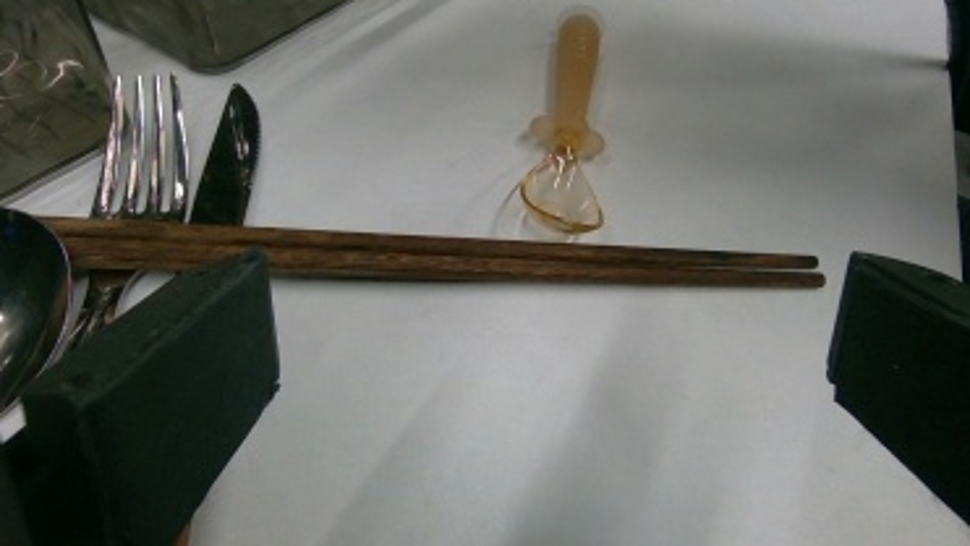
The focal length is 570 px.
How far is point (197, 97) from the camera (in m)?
0.195
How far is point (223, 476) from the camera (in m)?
0.121
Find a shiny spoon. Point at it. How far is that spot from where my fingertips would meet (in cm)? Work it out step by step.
Where the fingertips would meet: at (550, 270), depth ≈ 11.4 cm
Shiny spoon: at (6, 257), depth ≈ 12.5 cm
Forward = object depth − fingertip depth = 12.5 − 11.4 = 1.1 cm
Right of the fingertips ≈ -12.0 cm
Down from the fingertips ≈ -0.2 cm
Total distance = √(forward² + right² + down²) = √(1.1² + (-12.0)² + (-0.2)²) = 12.1 cm
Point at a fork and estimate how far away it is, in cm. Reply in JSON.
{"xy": [152, 165], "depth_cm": 16.8}
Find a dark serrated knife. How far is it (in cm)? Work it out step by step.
Pixel: (223, 194)
Edges: (210, 151), (256, 164)
Apparent size = √((256 − 210)² + (164 − 151)²) = 48 px
Actual size ≈ 1.4 cm
Depth = focal length × actual size / apparent size = 570 × 1.4 / 48 = 16.6 cm
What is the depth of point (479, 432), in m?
0.137
